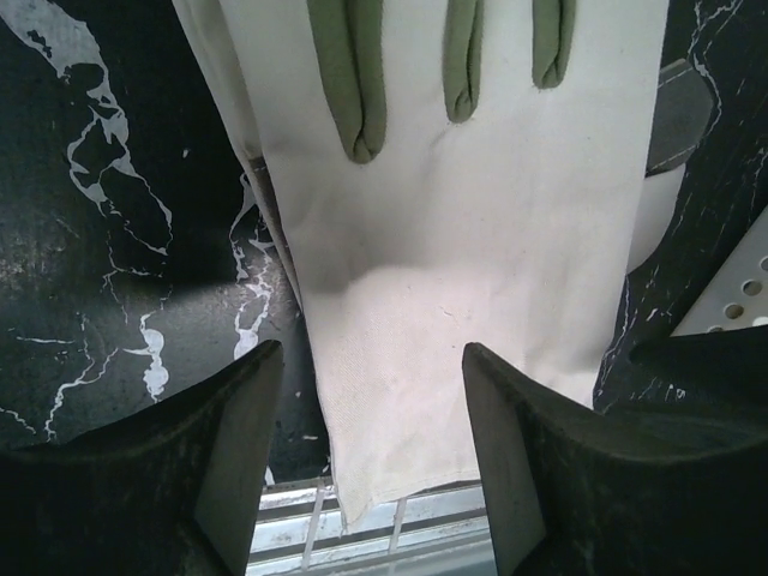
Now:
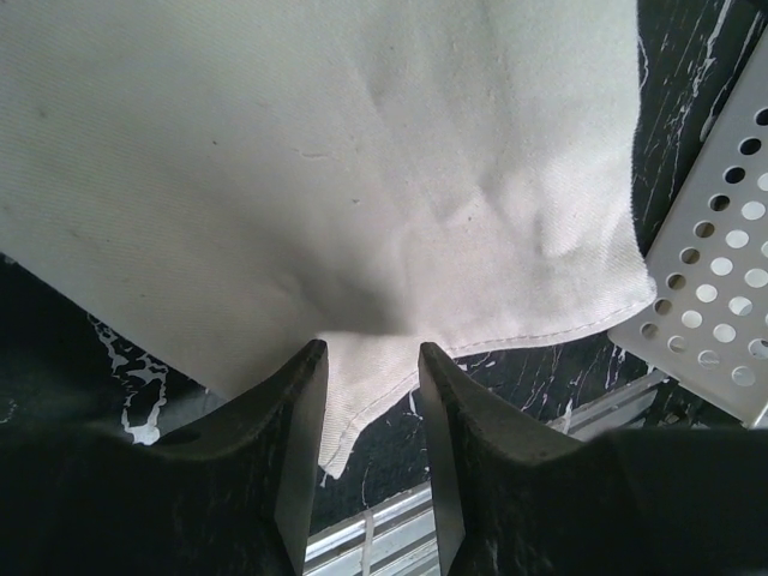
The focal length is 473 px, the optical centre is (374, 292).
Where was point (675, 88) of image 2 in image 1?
[752, 130]
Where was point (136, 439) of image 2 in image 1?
[241, 339]
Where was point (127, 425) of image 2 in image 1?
[238, 326]
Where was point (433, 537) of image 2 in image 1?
[464, 518]
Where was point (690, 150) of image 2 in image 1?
out of view
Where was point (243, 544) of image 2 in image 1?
on the gripper
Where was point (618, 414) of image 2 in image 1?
hidden
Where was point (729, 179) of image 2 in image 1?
out of view
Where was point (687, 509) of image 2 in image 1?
on the gripper
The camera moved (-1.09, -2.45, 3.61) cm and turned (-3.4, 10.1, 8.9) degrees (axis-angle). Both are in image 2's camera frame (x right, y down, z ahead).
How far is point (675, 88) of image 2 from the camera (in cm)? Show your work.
Match in image 1: (752, 130)
Lens distortion: small
Corrected for the turn = (752, 130) rotated by (3.4, -10.1, -8.9) degrees = (611, 71)
Parallax in x = 611 - 675 = -64 px
Pixels from centre = 611 - 374 = 237 px
Depth = (focal length × move right - pixels from centre × move ahead) / parallax = (473 × (-1.09) - 237 × 3.61) / (-64) = (-515.57 - 855.57) / (-64) = -1371.14 / (-64) = 21.4 cm
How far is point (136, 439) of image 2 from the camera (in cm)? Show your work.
Match in image 1: (241, 339)
Lens distortion: small
Corrected for the turn = (241, 339) rotated by (3.4, -10.1, -8.9) degrees = (154, 341)
Parallax in y = 341 - 439 = -98 px
Pixels from centre = 341 - 292 = 49 px
Depth = (focal length × move down - pixels from centre × move ahead) / parallax = (473 × (-2.45) - 49 × 3.61) / (-98) = (-1158.85 - 176.89) / (-98) = -1335.74 / (-98) = 13.6 cm
